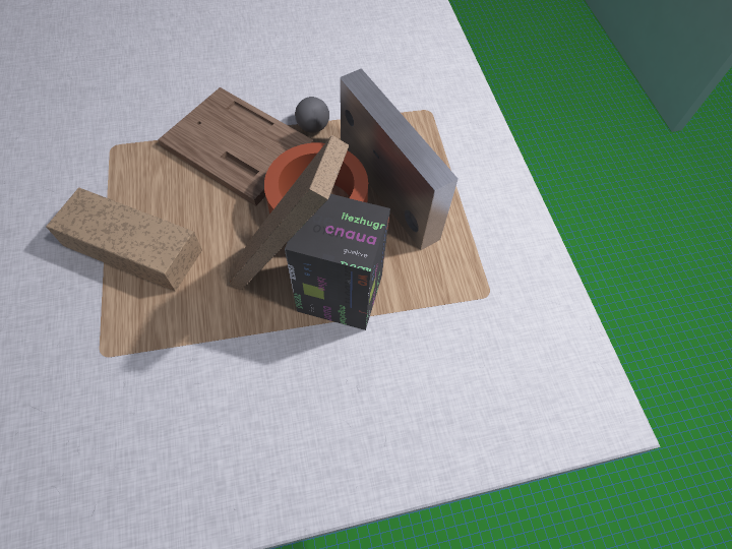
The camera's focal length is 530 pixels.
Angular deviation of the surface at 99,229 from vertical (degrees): 90
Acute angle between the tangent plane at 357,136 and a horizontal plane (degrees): 90
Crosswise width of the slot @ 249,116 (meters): 0.016
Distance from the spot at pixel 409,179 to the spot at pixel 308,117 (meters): 0.166
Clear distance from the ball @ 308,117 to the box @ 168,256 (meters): 0.182
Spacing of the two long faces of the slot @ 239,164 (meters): 0.010
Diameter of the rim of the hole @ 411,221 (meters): 0.025
